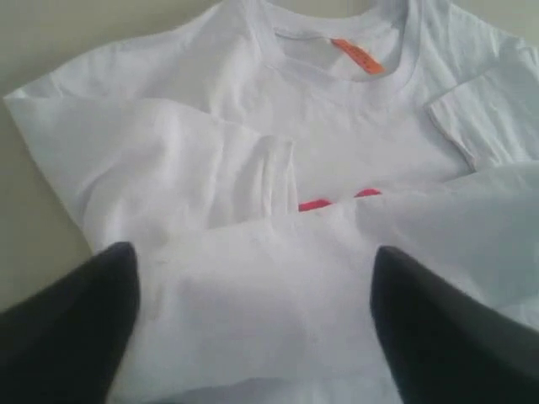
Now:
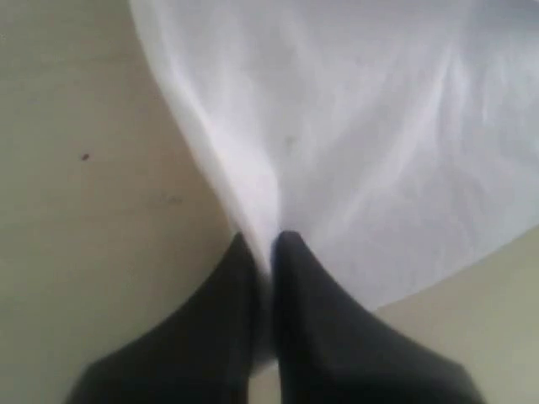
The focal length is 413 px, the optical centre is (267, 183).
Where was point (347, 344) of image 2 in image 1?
on the gripper
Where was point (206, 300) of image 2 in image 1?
on the gripper
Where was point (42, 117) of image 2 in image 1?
out of view
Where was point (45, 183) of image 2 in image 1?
out of view
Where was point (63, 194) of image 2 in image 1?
out of view
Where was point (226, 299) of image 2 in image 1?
on the gripper
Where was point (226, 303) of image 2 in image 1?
on the gripper
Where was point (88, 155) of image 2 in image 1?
out of view
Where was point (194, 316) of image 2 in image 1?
on the gripper
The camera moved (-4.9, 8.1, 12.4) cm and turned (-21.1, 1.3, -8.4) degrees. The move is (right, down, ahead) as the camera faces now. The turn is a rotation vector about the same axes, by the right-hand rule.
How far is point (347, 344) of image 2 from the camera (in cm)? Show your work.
In image 1: it moves with the camera, so can't triangulate
Depth ≈ 7.0 cm
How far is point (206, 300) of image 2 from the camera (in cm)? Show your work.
In image 1: it moves with the camera, so can't triangulate
Depth ≈ 8.9 cm
